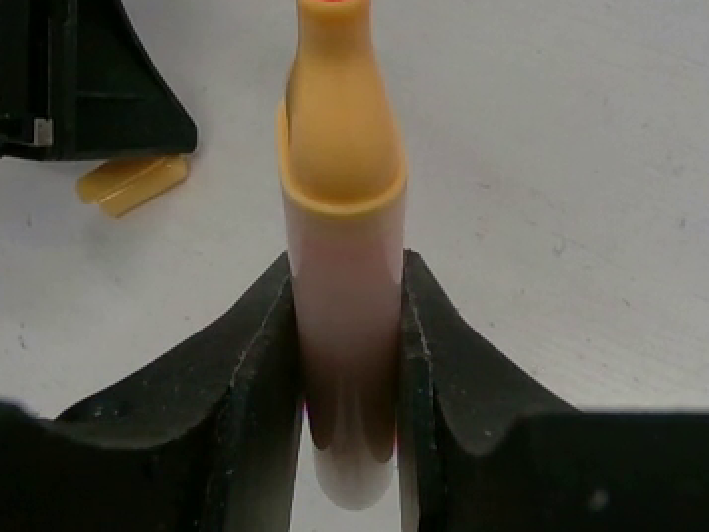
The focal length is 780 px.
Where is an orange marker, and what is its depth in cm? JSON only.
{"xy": [342, 161], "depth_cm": 8.4}
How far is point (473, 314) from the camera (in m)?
0.29
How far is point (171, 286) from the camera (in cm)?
32.5
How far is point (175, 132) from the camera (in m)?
0.33
